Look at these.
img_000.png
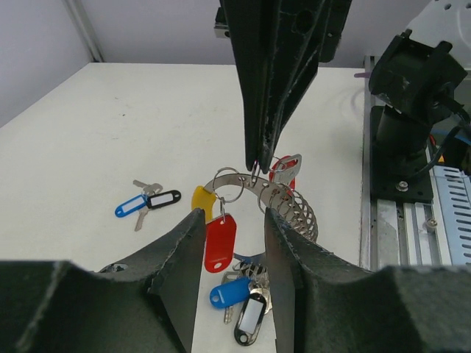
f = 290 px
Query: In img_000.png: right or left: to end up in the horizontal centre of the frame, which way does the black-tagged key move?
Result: right
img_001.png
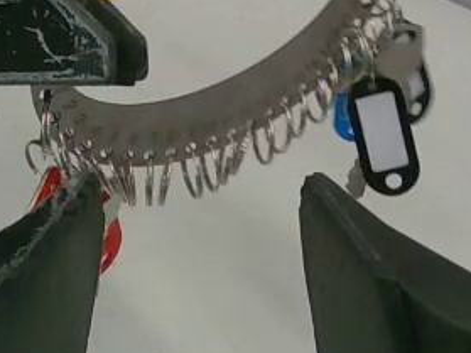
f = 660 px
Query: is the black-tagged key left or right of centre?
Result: right
